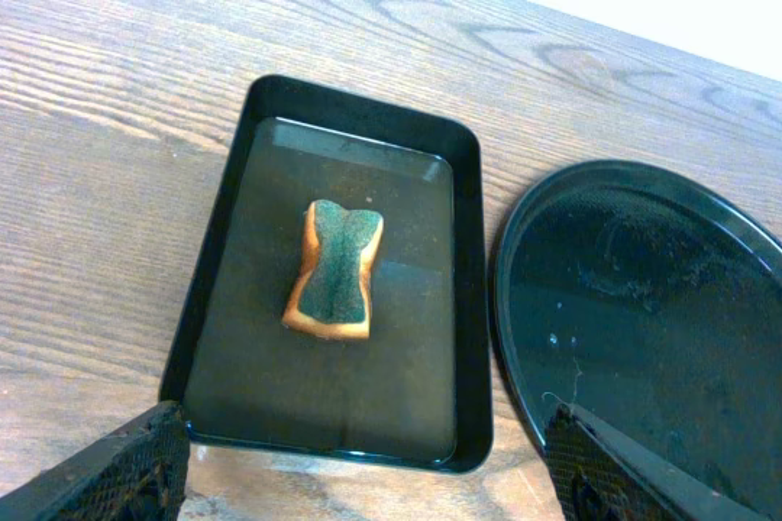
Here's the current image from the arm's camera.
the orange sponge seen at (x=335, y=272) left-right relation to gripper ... left
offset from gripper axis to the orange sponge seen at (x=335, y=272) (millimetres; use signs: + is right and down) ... [-21, 67]
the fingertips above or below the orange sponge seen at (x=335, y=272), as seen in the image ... below
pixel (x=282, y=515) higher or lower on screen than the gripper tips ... lower
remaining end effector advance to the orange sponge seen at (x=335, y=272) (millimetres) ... 196
